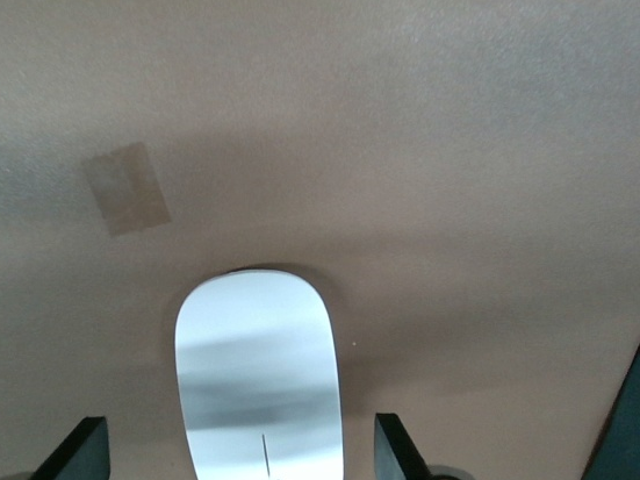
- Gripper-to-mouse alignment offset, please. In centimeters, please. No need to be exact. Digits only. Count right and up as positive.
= (0, 2)
